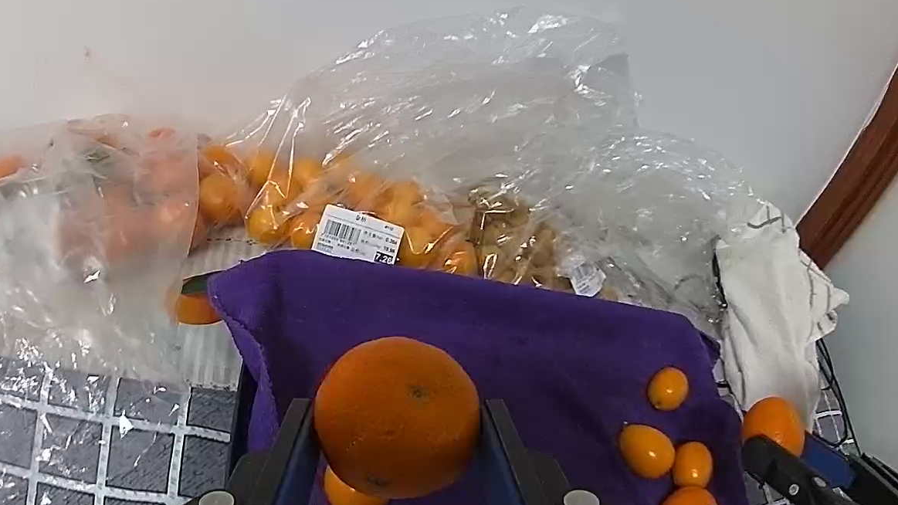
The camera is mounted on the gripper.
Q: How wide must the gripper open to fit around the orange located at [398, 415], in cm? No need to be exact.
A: Approximately 4 centimetres.
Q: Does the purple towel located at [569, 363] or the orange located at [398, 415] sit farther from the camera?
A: The purple towel.
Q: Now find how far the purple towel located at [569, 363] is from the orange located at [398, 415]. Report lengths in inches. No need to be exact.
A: Approximately 10 inches.
